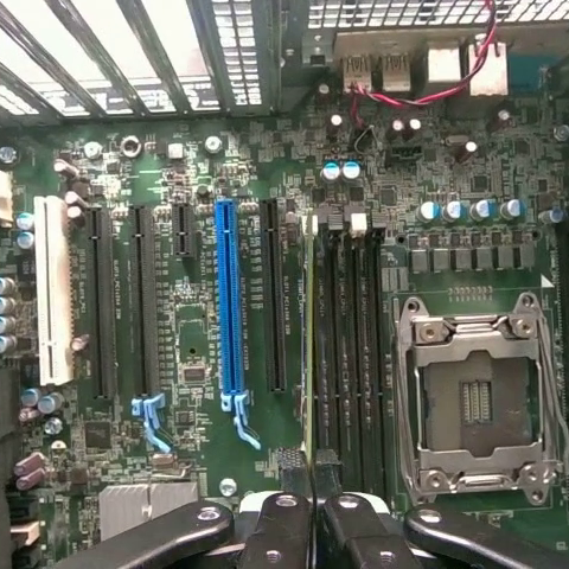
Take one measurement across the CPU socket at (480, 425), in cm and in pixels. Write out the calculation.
True span ≈ 8.3 cm
Edges: (477, 316), (482, 491)
Span in the image = √((482 - 477)² + (491 - 316)²) = 175 px
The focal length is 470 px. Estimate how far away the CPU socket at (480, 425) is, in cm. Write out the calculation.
Distance from the camera = focal length × true span / span in the image = 470 × 8.3 / 175 = 22.3 cm
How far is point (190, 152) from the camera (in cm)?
22.7
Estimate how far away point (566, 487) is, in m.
0.23
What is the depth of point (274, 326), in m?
0.22
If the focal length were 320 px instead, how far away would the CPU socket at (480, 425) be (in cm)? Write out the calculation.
Distance from the camera = focal length × true span / span in the image = 320 × 8.3 / 175 = 15.2 cm
